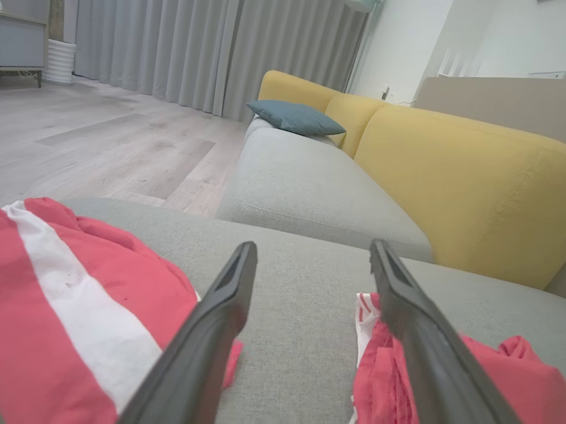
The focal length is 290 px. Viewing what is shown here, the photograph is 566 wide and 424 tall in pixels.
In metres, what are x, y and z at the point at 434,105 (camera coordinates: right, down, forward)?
(0.858, -0.606, 1.569)

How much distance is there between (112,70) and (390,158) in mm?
3604

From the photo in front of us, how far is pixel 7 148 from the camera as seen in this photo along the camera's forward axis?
134.4cm

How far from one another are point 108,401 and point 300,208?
0.542 meters

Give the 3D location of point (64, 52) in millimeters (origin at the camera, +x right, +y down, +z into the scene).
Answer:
(-1959, -1439, 2731)

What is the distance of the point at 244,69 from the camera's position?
11.632 feet

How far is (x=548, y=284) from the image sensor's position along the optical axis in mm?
715

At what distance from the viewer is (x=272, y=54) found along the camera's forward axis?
137.35 inches

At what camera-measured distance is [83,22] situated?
329.7 cm

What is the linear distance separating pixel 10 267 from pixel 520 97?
4.607ft

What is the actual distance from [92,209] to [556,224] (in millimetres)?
936

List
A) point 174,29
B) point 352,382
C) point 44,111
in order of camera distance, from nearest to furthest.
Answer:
point 352,382, point 44,111, point 174,29

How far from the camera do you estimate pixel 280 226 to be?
644 mm

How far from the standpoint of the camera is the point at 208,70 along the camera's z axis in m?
3.518

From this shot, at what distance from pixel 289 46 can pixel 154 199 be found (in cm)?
296.5

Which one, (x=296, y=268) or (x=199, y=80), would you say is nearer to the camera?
(x=296, y=268)

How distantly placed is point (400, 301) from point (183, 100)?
13.143ft

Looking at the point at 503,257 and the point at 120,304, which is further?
the point at 503,257

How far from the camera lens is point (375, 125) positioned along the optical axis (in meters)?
1.492

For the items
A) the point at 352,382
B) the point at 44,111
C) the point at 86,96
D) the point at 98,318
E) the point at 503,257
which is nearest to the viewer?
the point at 98,318

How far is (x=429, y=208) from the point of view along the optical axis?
0.854m

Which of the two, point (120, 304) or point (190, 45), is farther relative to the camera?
point (190, 45)

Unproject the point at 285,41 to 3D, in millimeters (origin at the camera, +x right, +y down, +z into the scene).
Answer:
(28, -2001, 3437)
